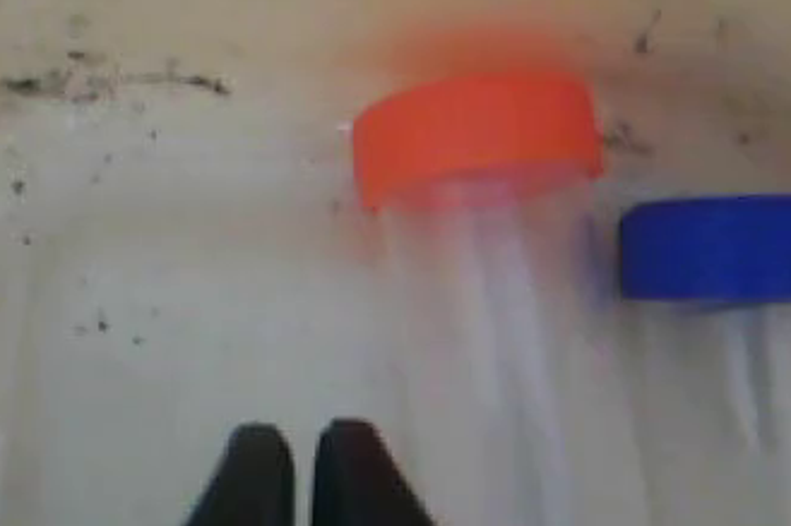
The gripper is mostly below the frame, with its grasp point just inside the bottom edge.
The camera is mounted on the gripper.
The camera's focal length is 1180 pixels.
Operator: What planar move lines the claw up with the dark blue cap @ (756, 246), no forward motion?
[a] right: 5.9 centimetres, up: 1.1 centimetres
[b] left: 5.9 centimetres, up: 1.1 centimetres
Robot: a
Operator: Find the depth of the dark blue cap @ (756, 246).
[a] 15.7 centimetres
[b] 8.1 centimetres
Robot: a
